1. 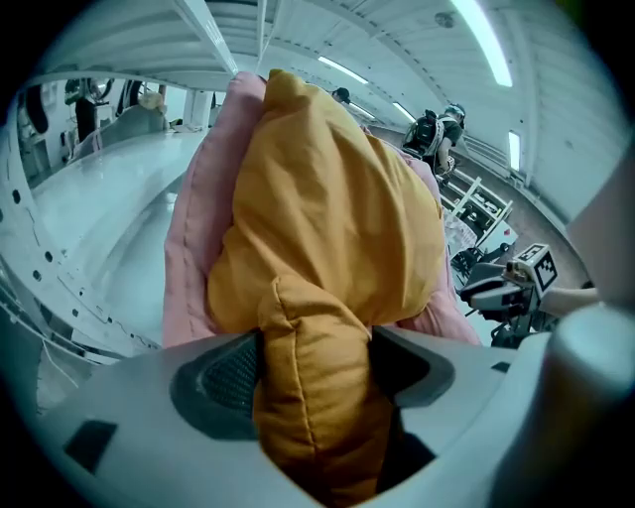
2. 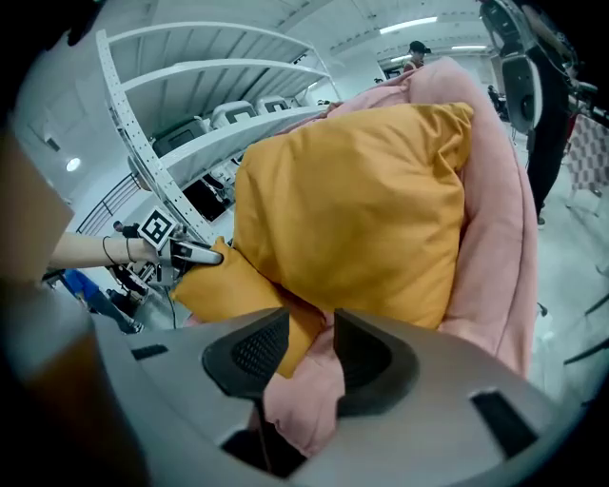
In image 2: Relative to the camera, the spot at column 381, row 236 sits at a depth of five inches.
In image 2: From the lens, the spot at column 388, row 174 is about five inches away.
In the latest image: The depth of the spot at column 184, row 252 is ten inches.
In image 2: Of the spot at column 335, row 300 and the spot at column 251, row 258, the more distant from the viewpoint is the spot at column 251, row 258.
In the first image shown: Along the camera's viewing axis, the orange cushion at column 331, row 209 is five inches out.
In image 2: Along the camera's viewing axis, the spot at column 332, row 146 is seven inches out.
